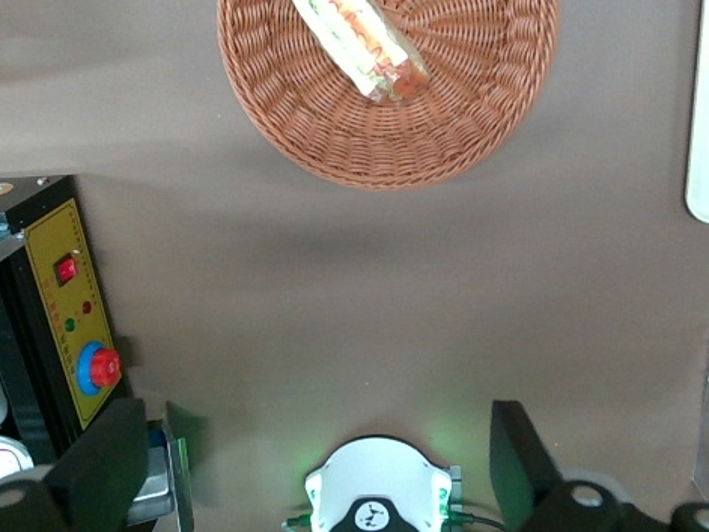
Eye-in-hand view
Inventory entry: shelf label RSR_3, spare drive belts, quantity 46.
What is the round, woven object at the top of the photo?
A wicker basket

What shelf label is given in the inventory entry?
The shelf label is RSR_3.

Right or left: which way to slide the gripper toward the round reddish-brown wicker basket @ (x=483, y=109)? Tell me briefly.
Right, no doubt.

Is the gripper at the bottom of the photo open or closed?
The gripper is open.

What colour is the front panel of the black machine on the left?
The front panel is yellow.

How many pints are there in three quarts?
There are six pints in three quarts.

